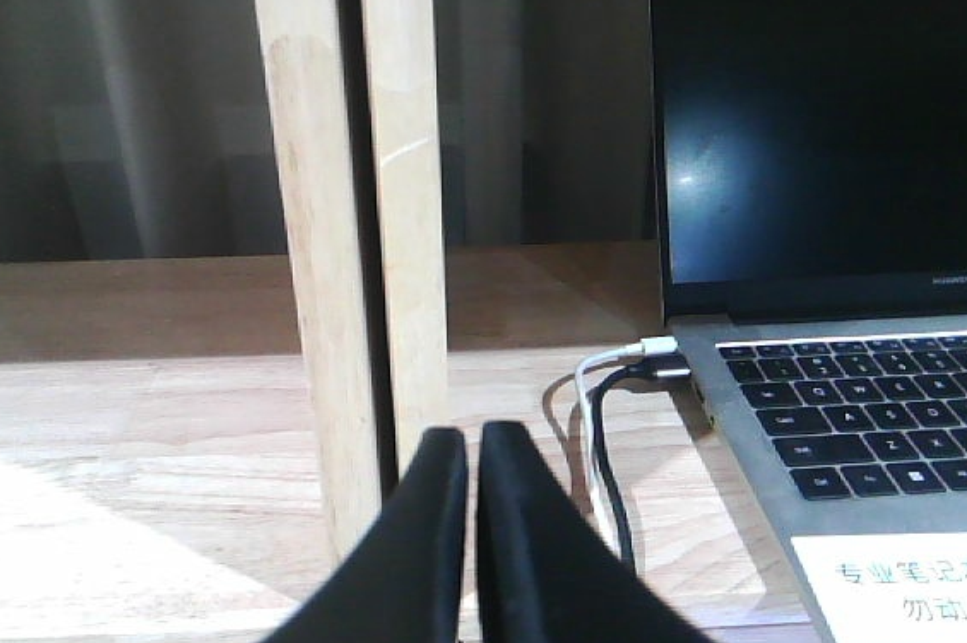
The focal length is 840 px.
- Locate a wooden shelf post and estimate the distance from the camera (centimeters).
- (x=348, y=206), 23.1 cm
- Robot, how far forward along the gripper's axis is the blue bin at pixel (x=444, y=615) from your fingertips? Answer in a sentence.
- I don't see the blue bin anywhere in the frame.
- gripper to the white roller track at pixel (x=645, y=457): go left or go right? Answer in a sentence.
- I can't find the white roller track in this picture.
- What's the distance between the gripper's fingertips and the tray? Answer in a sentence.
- No tray in view, so I can't say.
